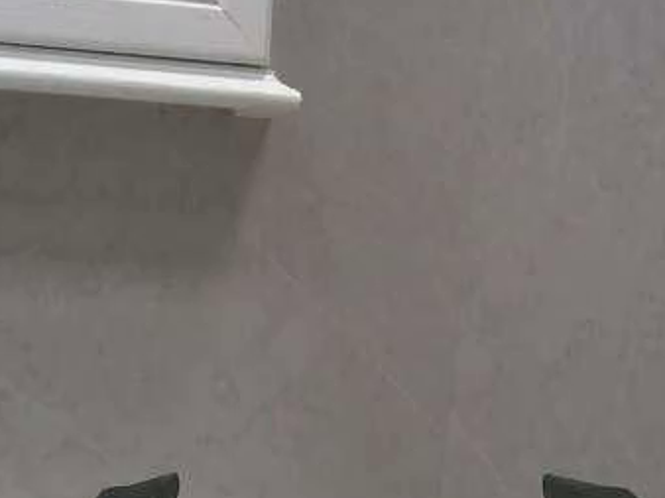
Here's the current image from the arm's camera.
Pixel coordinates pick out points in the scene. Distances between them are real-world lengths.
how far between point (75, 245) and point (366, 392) 257 mm
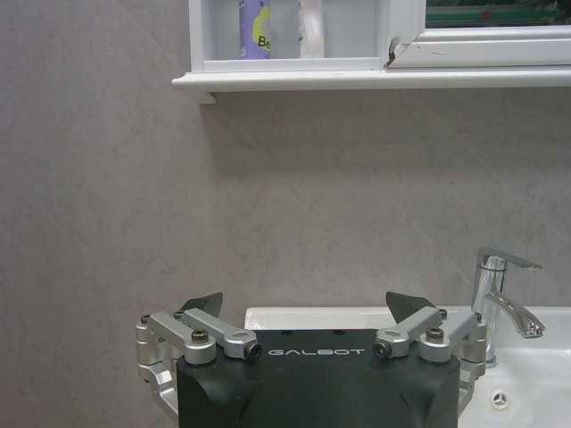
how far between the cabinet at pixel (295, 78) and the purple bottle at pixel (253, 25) 107 mm
